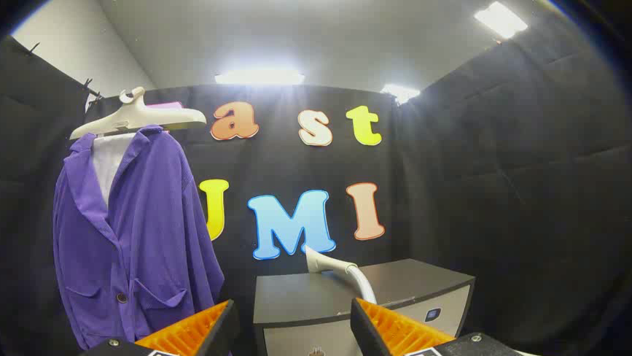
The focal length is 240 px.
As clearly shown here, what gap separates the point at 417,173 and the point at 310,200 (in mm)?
570

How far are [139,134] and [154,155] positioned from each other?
0.065 metres

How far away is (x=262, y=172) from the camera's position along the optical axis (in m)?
1.017

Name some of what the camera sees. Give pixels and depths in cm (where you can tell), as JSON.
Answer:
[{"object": "grey drawer cabinet", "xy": [293, 294], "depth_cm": 47.0}, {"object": "purple jacket", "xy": [137, 236], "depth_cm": 32.6}, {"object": "cream hanger", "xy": [137, 119]}, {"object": "black cloth wall", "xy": [512, 186]}]

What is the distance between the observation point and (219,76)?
3227 millimetres

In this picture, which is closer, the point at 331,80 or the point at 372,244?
the point at 372,244

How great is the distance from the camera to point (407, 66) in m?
3.070

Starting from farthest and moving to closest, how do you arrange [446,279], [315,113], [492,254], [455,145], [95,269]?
[315,113] > [455,145] > [492,254] > [446,279] > [95,269]

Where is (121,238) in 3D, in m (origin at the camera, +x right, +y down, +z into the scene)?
(-0.355, 0.117, 0.317)

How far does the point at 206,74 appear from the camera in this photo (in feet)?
10.292

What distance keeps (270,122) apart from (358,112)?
0.506m

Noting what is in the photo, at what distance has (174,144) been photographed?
0.424 m

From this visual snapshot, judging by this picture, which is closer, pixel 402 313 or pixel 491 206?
pixel 402 313

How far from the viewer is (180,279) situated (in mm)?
343

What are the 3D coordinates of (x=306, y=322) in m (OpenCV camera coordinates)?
(-0.011, 0.285, 0.344)

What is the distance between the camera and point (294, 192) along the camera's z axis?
1028 millimetres

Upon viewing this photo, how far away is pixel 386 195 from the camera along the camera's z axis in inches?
45.87

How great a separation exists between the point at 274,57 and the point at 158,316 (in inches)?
137.73
